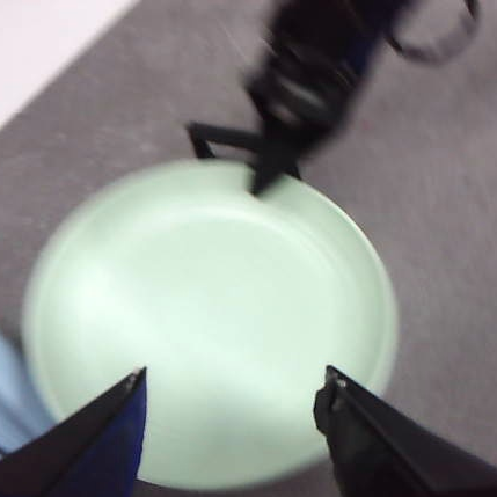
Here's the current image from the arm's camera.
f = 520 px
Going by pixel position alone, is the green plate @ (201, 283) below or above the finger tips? In the image, the green plate @ (201, 283) is above the finger tips.
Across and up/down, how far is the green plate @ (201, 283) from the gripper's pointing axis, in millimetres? To center the green plate @ (201, 283) on the tool axis, the gripper moves 22 mm left and 52 mm down.
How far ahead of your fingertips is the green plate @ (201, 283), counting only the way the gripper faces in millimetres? To be level with the green plate, the gripper must still advance 207 mm.
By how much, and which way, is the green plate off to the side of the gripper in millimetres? Measured sideways from the fingers, the position of the green plate is 22 mm left.
